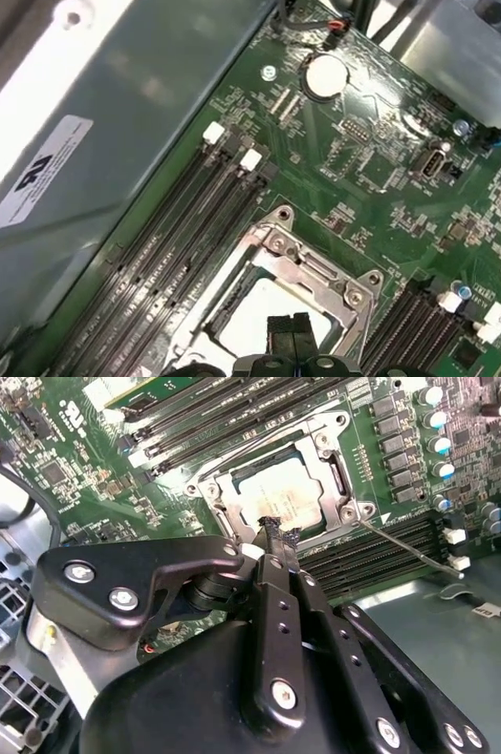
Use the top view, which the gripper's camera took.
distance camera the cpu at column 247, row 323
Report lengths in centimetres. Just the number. 20.0
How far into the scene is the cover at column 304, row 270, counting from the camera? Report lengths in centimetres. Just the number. 20.1
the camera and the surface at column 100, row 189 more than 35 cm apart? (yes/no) No
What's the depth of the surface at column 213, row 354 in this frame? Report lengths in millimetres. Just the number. 201
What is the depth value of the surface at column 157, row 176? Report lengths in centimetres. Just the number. 20.3
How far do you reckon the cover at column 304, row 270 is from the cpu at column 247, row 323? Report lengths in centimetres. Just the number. 3.7
